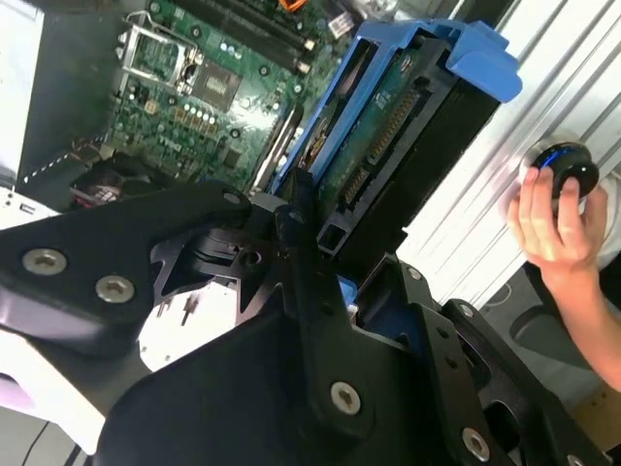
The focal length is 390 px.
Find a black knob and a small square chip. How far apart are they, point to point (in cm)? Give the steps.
Black knob: at (568, 159), depth ≈ 40.3 cm
Small square chip: at (216, 84), depth ≈ 40.2 cm
Gap in the image plane ≈ 37.9 cm
Depth gap = 40.3 − 40.2 = 0.1 cm
Straight-line distance = √(gap in the image plane² + depth gap²) = √(37.9² + 0.1²) = 37.9 cm
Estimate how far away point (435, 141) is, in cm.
11.1
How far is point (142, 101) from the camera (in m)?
0.413
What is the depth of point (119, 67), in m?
0.389
